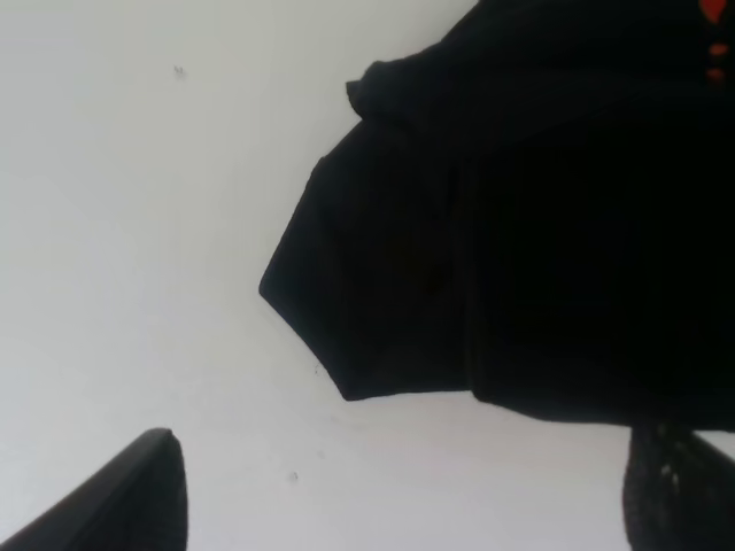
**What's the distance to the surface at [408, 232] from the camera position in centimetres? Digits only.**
18.8

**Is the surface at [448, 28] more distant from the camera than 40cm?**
No

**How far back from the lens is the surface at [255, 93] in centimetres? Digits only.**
19.8

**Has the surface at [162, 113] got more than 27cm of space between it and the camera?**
No

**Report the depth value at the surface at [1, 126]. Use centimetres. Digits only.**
18.8

